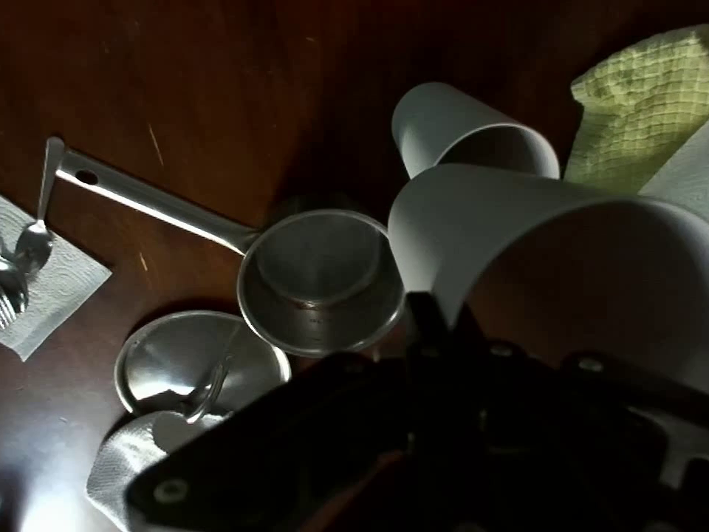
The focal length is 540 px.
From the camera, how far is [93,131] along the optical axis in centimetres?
46.0

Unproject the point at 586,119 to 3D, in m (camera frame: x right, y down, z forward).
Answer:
(0.216, -0.137, 0.512)

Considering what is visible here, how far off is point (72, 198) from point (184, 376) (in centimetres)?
23.1

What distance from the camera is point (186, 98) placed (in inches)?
18.02

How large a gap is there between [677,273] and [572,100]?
37.3 cm

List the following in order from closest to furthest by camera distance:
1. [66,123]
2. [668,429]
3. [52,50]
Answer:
[668,429] → [52,50] → [66,123]

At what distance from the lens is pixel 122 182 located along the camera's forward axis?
15.22 inches

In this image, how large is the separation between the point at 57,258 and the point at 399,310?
1.090ft

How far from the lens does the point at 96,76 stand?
1.440 feet

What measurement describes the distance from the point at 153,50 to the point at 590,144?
393 millimetres

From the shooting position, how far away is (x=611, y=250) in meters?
0.21

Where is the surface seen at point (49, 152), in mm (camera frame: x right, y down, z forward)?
(-264, -98, 463)

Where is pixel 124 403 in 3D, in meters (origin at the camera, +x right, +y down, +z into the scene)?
(-0.261, 0.156, 0.607)

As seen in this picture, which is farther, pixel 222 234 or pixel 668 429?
pixel 222 234

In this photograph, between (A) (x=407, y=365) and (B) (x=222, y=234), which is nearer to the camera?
(A) (x=407, y=365)

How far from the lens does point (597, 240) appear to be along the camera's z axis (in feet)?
0.69

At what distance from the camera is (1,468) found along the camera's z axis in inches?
25.51

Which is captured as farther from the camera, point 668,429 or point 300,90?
point 300,90

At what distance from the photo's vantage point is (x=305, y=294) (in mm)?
563

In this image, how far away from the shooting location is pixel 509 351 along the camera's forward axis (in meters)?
0.13

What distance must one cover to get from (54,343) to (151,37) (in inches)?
13.22

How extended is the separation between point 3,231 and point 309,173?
288 mm

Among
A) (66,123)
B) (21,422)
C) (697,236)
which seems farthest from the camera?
(21,422)
